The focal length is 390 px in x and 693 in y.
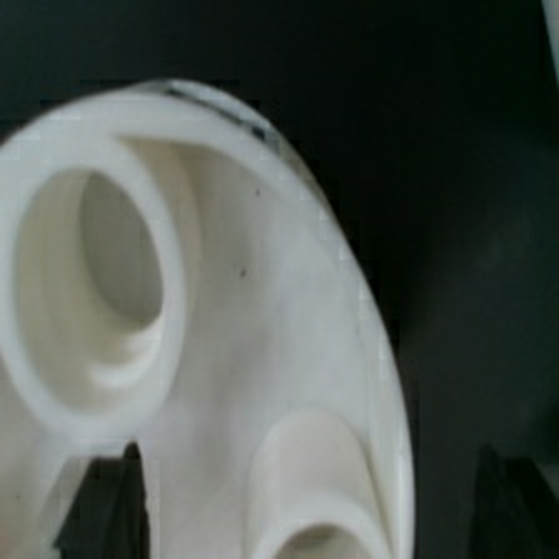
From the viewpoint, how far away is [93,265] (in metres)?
0.095

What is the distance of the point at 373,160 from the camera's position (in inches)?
3.78

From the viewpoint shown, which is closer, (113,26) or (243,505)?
(113,26)

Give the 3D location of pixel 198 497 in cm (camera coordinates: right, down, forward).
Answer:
(-2.3, 3.4, 10.8)

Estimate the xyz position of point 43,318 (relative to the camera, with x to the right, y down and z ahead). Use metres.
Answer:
(-0.045, 0.005, 0.075)

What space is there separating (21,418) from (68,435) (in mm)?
36

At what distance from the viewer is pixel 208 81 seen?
90mm

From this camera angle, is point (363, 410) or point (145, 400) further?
point (363, 410)

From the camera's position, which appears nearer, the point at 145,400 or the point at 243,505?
the point at 145,400

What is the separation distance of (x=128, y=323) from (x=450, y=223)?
82mm

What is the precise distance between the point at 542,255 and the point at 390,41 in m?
0.053

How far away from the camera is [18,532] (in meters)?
0.103

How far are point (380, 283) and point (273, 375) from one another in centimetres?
3.1

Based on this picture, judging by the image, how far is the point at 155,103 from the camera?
7.0 centimetres

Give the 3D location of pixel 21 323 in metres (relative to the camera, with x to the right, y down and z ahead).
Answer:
(-0.046, 0.005, 0.069)

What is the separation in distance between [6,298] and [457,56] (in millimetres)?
97

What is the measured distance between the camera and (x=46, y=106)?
0.088m

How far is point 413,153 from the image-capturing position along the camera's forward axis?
96mm

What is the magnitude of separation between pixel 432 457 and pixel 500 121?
2.12 inches

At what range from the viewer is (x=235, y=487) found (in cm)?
10.8

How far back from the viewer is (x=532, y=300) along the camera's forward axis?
106mm
